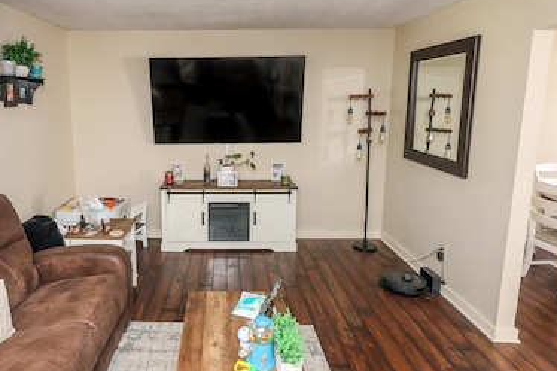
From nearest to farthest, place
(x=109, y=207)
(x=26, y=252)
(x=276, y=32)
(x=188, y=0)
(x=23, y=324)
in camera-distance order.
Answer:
(x=23, y=324), (x=26, y=252), (x=188, y=0), (x=109, y=207), (x=276, y=32)

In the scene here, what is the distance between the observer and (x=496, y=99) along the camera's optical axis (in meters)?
2.83

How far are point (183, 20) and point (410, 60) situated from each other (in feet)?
7.58

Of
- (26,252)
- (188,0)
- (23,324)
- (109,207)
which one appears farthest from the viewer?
(109,207)

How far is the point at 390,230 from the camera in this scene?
15.0 feet

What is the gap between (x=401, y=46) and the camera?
4.14m

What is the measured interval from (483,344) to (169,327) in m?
2.16

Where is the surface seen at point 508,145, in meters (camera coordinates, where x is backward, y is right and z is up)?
(-2.75, 1.48, 0.29)

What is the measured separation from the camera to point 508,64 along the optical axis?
271 centimetres

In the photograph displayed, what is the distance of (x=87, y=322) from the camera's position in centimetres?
187

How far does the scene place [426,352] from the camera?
107 inches

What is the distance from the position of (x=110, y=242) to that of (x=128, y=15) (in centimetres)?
203

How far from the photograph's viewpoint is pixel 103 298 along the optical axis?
2.07 meters

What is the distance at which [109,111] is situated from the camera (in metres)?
3.96

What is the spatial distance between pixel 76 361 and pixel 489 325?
8.93 ft

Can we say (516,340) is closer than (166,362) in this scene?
No

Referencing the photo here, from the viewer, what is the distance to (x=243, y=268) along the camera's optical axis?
3.75 meters

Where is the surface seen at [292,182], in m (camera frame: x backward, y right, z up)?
(-4.35, 0.11, 0.06)

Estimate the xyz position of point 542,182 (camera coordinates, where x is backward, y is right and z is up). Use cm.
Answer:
(-414, 251, 7)

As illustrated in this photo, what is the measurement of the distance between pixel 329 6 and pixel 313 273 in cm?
243

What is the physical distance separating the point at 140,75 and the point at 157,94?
0.39 m

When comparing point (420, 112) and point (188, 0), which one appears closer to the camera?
point (188, 0)

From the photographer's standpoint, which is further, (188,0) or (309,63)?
(309,63)
